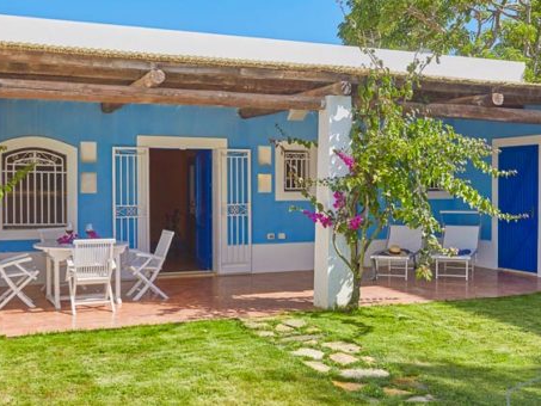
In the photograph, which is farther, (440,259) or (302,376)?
(440,259)

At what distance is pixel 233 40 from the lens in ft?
33.7

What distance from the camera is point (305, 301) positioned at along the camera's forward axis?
8633 millimetres

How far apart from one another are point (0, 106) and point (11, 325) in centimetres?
412

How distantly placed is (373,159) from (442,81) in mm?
1500

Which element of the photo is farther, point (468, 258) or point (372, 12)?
point (372, 12)

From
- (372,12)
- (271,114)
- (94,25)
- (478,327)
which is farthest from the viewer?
(372,12)

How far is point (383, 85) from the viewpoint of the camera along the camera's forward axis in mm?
7636

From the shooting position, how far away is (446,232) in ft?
37.5

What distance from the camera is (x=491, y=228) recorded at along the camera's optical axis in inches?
466

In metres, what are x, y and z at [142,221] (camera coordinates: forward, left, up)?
(10.90, 2.00, -0.29)

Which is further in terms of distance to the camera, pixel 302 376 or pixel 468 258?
pixel 468 258

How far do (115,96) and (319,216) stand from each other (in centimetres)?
256

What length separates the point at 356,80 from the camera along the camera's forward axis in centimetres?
794

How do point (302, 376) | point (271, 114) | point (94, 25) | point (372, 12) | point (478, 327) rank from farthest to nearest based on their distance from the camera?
point (372, 12)
point (271, 114)
point (94, 25)
point (478, 327)
point (302, 376)

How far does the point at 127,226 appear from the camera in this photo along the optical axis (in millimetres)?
10839

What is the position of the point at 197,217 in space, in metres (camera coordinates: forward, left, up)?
(12.28, 1.29, -0.26)

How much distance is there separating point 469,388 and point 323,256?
3.34 meters

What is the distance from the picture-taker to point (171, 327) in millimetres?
6936

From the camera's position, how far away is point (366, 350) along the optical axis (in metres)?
6.01

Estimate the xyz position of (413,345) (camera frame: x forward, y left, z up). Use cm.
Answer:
(622, -129, -129)

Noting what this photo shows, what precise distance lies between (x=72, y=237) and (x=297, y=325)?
3.27 meters

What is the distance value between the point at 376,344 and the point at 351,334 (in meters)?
0.44
